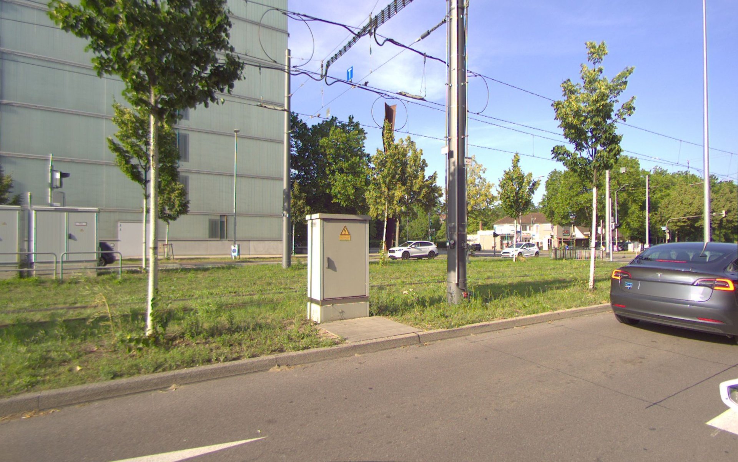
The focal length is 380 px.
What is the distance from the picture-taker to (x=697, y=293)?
16.5 ft

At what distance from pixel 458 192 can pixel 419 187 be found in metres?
28.3

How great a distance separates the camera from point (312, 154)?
4177 centimetres

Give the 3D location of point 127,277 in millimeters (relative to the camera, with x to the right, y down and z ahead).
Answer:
(-7819, 1337, 12084)

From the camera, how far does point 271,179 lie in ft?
124

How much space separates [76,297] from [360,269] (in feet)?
21.9

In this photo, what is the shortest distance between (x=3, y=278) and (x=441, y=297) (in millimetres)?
12310

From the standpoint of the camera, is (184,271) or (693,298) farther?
(184,271)

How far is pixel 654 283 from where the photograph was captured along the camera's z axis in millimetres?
5770

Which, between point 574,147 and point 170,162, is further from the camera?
point 170,162

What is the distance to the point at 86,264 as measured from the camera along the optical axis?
41.6ft

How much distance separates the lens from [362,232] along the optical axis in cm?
631

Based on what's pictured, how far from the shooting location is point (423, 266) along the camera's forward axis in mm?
17399

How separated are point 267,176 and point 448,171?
32.5 meters

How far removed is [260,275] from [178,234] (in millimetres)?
23853

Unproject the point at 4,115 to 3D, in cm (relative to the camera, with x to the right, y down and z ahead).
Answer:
(-2661, -824, 2741)

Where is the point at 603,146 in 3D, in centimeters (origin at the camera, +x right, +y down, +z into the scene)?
(561, -203, 918)

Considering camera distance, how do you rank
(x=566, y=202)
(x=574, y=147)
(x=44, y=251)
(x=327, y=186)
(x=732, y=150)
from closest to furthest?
(x=574, y=147), (x=44, y=251), (x=732, y=150), (x=327, y=186), (x=566, y=202)

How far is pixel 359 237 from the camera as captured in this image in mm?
6334

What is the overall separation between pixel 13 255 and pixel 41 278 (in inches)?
59.6

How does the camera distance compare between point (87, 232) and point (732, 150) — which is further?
point (732, 150)

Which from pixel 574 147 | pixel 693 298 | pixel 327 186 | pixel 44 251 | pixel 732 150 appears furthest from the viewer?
pixel 327 186

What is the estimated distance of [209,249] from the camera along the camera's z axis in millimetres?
34526
